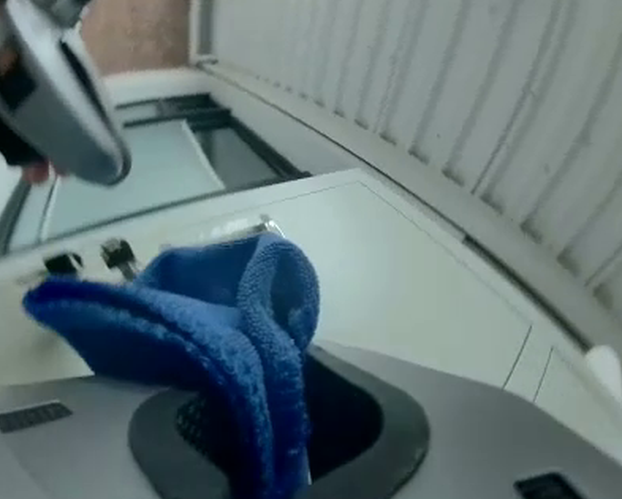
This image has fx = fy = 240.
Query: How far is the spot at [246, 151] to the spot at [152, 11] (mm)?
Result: That's roughly 3421 mm.
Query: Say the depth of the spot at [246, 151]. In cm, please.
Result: Maybe 220.4 cm.
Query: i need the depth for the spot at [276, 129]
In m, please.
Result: Looks like 1.948 m.
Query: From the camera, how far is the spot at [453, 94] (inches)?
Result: It's 38.9 in away.
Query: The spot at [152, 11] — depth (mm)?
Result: That's 2273 mm.
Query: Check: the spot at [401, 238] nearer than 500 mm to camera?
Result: yep
